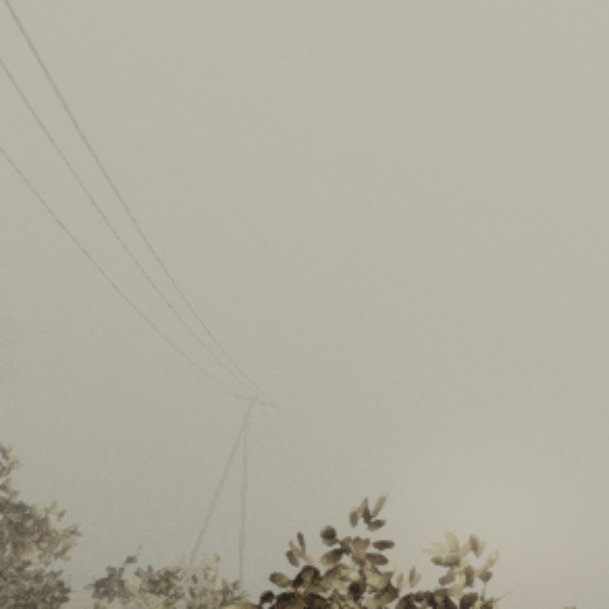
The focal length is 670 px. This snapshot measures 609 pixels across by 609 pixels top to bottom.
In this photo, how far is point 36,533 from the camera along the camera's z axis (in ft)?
28.0

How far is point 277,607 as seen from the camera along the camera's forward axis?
4104mm

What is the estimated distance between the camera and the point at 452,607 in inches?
168

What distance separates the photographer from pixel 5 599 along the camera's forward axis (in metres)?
9.27
